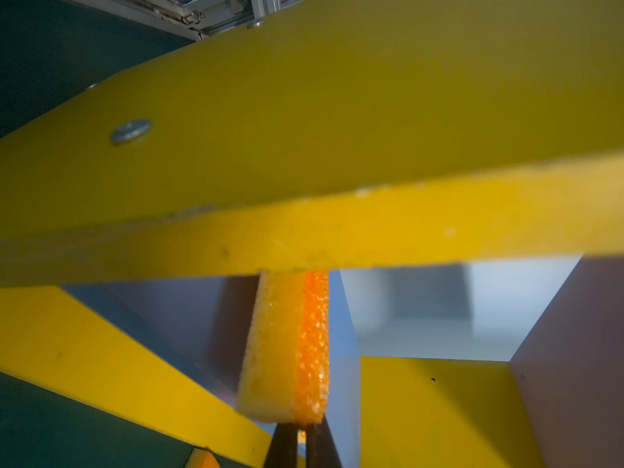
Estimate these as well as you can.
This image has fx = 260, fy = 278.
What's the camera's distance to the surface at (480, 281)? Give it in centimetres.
Approximately 48.6 centimetres
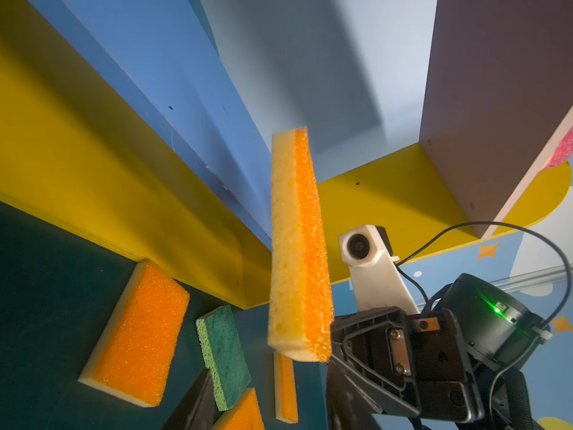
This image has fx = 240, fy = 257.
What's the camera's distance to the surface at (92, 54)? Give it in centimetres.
Approximately 11.1 centimetres
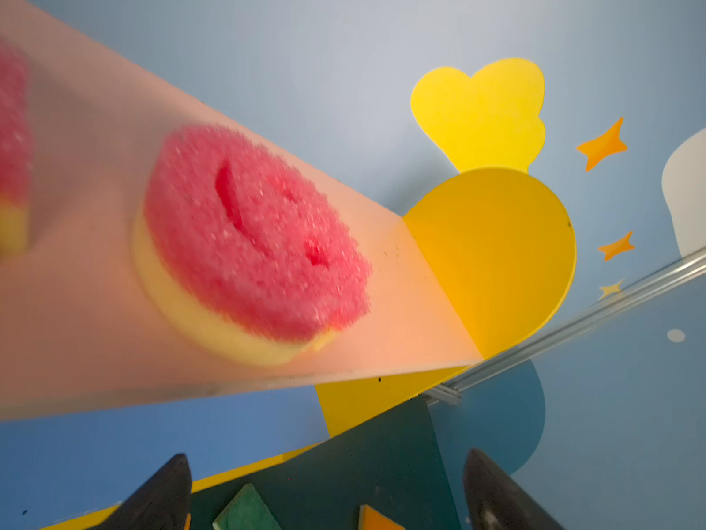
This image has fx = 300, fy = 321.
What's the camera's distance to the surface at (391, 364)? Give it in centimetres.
Approximately 19.6 centimetres
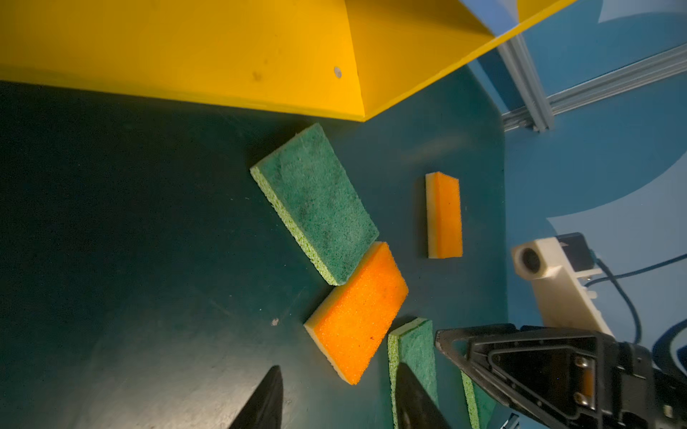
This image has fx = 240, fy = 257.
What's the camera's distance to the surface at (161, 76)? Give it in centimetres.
Approximately 13.9 centimetres
